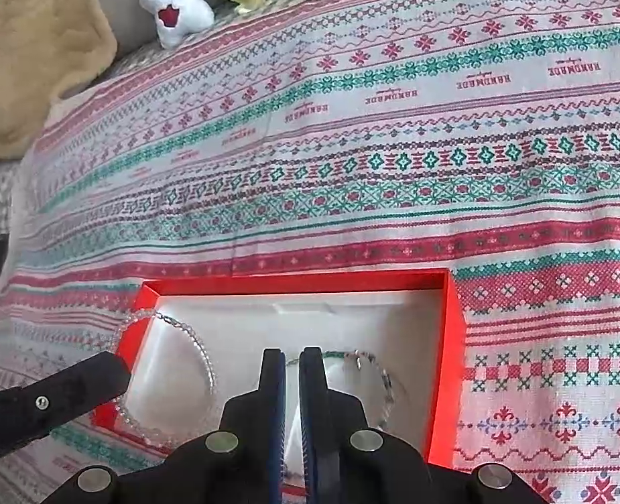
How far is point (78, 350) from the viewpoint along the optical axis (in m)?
0.29

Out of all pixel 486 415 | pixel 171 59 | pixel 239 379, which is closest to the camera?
pixel 486 415

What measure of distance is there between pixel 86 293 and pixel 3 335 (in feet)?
0.54

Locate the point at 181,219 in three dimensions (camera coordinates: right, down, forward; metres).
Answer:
(-0.104, -0.026, 0.323)

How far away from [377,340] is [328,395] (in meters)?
0.07

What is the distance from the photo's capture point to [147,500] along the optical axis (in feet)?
0.21

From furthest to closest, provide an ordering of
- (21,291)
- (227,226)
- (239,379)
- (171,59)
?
(171,59)
(21,291)
(227,226)
(239,379)

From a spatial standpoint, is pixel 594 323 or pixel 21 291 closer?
pixel 594 323

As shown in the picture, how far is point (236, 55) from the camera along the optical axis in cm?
39.0

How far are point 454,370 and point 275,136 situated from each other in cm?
23.4

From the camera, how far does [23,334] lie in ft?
1.12

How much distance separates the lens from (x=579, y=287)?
164mm

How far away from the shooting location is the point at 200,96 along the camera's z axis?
40.1 cm

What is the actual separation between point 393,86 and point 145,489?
299mm

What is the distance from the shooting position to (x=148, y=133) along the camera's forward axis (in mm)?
429

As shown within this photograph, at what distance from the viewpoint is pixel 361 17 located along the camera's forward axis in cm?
32.5

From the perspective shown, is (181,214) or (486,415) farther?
(181,214)

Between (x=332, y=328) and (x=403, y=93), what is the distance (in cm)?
19.3

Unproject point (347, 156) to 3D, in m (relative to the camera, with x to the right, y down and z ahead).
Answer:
(0.026, -0.065, 0.275)

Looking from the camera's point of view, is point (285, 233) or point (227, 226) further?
point (227, 226)

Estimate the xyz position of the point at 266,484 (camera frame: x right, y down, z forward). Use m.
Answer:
(-0.008, 0.045, 0.071)

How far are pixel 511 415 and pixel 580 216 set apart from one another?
0.11 meters

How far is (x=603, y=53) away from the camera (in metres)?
0.21
